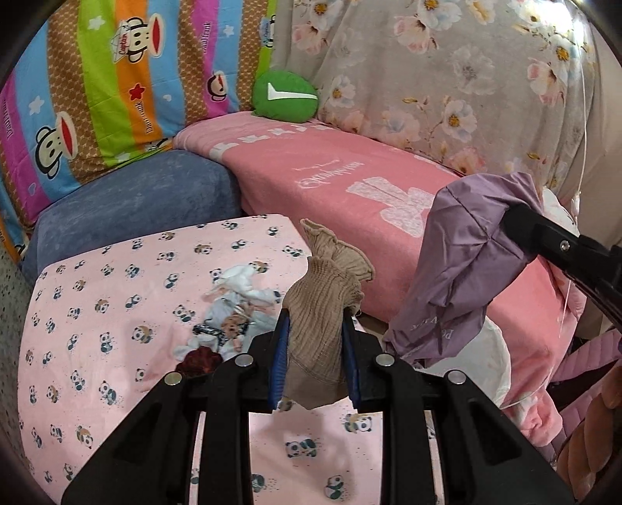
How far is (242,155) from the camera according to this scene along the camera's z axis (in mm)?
671

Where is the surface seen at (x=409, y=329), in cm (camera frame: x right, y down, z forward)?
(5.4, 4.3, 12.6)

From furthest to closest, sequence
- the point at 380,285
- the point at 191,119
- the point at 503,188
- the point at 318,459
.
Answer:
the point at 191,119 → the point at 380,285 → the point at 318,459 → the point at 503,188

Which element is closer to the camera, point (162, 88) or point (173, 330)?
point (173, 330)

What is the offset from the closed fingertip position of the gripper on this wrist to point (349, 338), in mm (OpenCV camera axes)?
(14, -1, -39)

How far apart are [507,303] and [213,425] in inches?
20.96

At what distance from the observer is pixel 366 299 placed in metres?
0.552

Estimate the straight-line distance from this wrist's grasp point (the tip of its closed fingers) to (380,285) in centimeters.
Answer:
41.1

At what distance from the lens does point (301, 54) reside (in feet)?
2.955

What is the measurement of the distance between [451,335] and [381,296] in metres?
0.410

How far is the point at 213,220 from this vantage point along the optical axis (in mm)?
737

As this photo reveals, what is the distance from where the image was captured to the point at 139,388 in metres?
0.208

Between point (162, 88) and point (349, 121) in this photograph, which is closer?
point (162, 88)

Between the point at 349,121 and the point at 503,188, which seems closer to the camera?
the point at 503,188

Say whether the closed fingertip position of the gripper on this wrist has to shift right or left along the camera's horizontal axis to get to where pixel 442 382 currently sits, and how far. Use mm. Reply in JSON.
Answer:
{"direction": "right", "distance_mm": 43}

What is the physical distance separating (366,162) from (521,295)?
612mm

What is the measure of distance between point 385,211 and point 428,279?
42.7cm

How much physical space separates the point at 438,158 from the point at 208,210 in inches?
37.00

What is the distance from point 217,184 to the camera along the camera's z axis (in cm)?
69.3

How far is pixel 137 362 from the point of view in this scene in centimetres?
23.2

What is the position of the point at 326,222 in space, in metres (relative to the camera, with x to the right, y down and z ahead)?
(0.022, -0.072, 0.540)

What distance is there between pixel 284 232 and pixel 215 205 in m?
0.367

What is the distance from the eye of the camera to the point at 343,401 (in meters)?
0.255

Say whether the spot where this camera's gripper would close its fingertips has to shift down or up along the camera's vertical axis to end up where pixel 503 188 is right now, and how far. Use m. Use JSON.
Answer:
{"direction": "up", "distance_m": 0.069}

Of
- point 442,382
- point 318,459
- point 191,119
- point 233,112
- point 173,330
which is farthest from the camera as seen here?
point 233,112

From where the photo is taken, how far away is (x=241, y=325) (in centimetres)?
26.4

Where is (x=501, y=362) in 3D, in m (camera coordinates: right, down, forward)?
(0.332, 0.193, 0.301)
